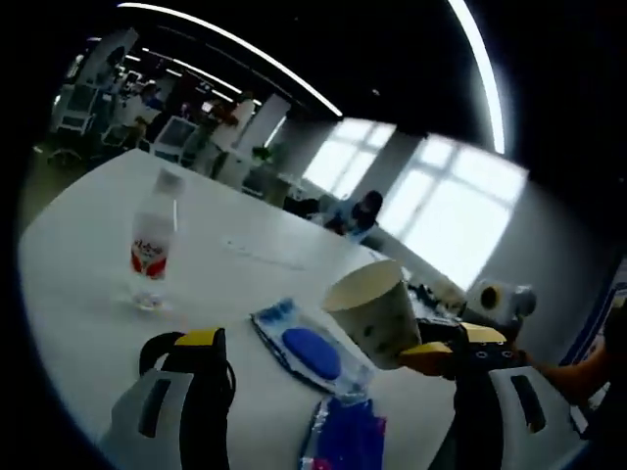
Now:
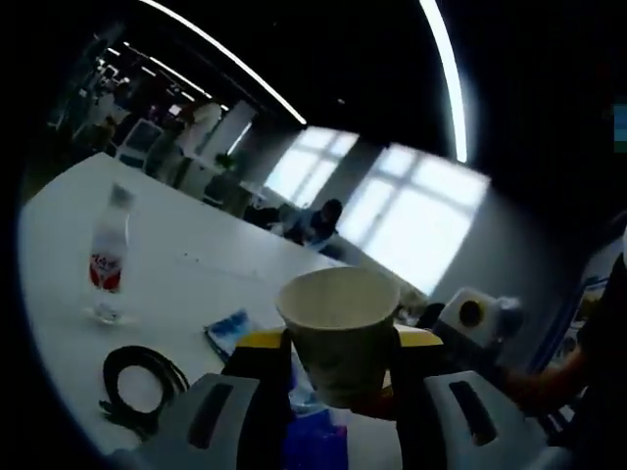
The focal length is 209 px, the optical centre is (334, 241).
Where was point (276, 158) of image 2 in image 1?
[314, 150]
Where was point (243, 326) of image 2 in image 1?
[290, 314]
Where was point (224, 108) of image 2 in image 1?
[257, 102]
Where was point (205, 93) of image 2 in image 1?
[236, 90]
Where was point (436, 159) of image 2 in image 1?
[475, 150]
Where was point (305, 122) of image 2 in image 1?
[341, 114]
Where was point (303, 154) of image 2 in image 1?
[341, 145]
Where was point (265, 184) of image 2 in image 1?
[304, 176]
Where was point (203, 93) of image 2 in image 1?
[234, 90]
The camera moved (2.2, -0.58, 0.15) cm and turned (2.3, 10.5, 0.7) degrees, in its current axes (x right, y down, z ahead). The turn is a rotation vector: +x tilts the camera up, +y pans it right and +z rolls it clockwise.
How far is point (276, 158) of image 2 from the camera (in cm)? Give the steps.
In image 1: (314, 150)
Lens distortion: too large to triangulate
Depth ~ 444.4 cm
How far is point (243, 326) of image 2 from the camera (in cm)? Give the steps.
In image 1: (290, 314)
Lens distortion: too large to triangulate
Depth ~ 32.5 cm
